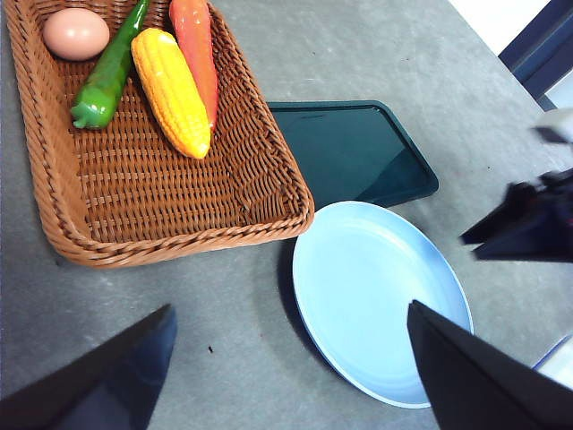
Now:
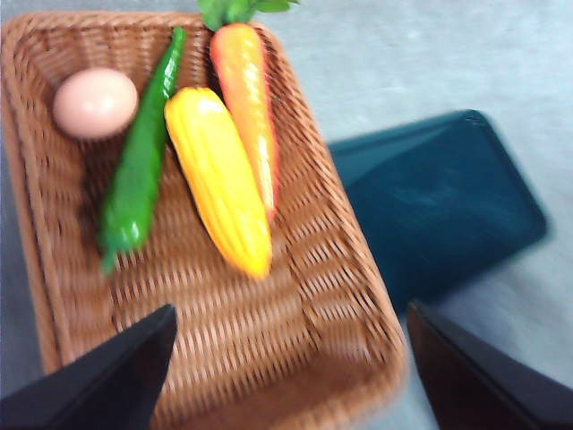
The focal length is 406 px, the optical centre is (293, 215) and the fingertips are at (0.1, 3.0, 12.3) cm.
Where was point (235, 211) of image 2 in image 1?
[183, 105]
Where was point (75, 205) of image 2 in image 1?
[57, 95]
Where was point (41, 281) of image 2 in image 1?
[35, 123]
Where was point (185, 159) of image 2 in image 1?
[146, 72]
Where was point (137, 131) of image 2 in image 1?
[108, 54]
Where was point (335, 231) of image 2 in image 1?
[262, 134]
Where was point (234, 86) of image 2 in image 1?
[186, 33]
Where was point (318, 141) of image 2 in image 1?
[251, 77]
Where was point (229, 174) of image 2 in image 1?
[179, 81]
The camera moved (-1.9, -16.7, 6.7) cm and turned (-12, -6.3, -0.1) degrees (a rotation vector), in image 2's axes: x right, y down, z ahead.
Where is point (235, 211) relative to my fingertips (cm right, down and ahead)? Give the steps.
In image 1: (183, 105)
Lens distortion: small
With the camera's turn undone = (183, 105) rotated by (12, 6.3, 0.1) degrees = (223, 11)
Disparity in y = 11 - 211 = -200 px
Pixels from centre = 11 - 215 = -204 px
Depth = (focal length · move down - pixels from centre · move ahead) / disparity = (406 · (-16.7) - (-204) · 6.7) / (-200) = (-6780.2 - (-1366.8)) / (-200) = -5413.4 / (-200) = 27.1 cm
Right of the camera = (x - centre x) · depth / focal length = (235 - 293) · 27.1 / 406 = -3.9 cm
Down from the camera = (y - centre y) · depth / focal length = (211 - 215) · 27.1 / 406 = -0.3 cm
Offset = (right, down, depth) - fingertips = (-3.9, -0.3, 27.1) - (0.1, 3.0, 12.3) = (-4.0, -3.3, 14.8) cm
Is that point where the fingertips would close? no
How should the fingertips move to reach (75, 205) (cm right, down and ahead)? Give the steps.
In image 1: (57, 95)
Lens distortion: small
With the camera's turn undone = (57, 95) rotated by (12, 6.3, 0.1) degrees = (96, 5)
Disparity in y = 5 - 205 = -200 px
Pixels from centre = 5 - 215 = -210 px
Depth = (focal length · move down - pixels from centre · move ahead) / disparity = (406 · (-16.7) - (-210) · 6.7) / (-200) = (-6780.2 - (-1407)) / (-200) = -5373.2 / (-200) = 26.9 cm
Right of the camera = (x - centre x) · depth / focal length = (75 - 293) · 26.9 / 406 = -14.4 cm
Down from the camera = (y - centre y) · depth / focal length = (205 - 215) · 26.9 / 406 = -0.7 cm
Offset = (right, down, depth) - fingertips = (-14.4, -0.7, 26.9) - (0.1, 3.0, 12.3) = (-14.5, -3.7, 14.6) cm
Is that point where the fingertips would close? no
